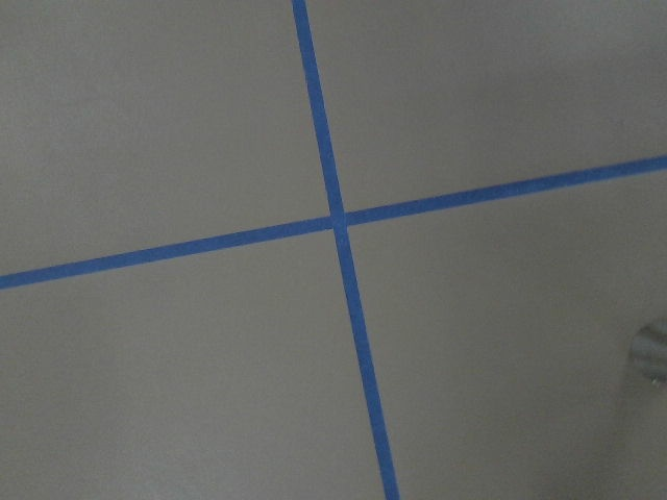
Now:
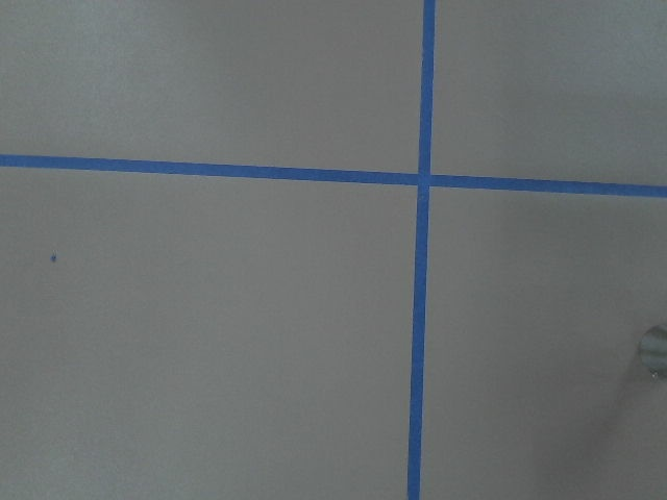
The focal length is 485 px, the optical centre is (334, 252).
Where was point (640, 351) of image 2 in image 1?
[632, 357]
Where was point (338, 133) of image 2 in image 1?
[233, 192]
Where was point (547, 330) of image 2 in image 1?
[518, 359]
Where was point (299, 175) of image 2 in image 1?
[202, 250]
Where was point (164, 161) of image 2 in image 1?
[55, 270]
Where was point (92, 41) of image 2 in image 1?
out of view
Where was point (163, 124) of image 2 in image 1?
[44, 230]
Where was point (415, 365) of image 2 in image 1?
[377, 430]
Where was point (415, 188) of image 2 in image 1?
[330, 232]
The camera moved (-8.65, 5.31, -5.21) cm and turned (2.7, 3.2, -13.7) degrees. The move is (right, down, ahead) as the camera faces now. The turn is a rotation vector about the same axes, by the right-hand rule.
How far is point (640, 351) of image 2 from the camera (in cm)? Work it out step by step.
Match in image 1: (632, 357)
Lens distortion: small
Without the rotation = (632, 357) rotated by (-2.7, -3.2, 13.7) degrees = (565, 441)
Parallax in y = 441 - 351 = 90 px
Pixels from centre = 441 - 252 = 189 px
Depth = (focal length * move down - pixels from centre * move ahead) / parallax = (485 * 5.31 - 189 * (-5.21)) / 90 = (2575.35 - (-984.69)) / 90 = 3560.04 / 90 = 39.6 cm
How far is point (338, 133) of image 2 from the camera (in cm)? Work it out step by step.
Match in image 1: (233, 192)
Lens distortion: small
Without the rotation = (233, 192) rotated by (-2.7, -3.2, 13.7) degrees = (220, 189)
Parallax in x = 220 - 338 = -118 px
Pixels from centre = 220 - 334 = -114 px
Depth = (focal length * move right - pixels from centre * move ahead) / parallax = (485 * (-8.65) - (-114) * (-5.21)) / (-118) = (-4195.25 - 593.94) / (-118) = -4789.19 / (-118) = 40.6 cm
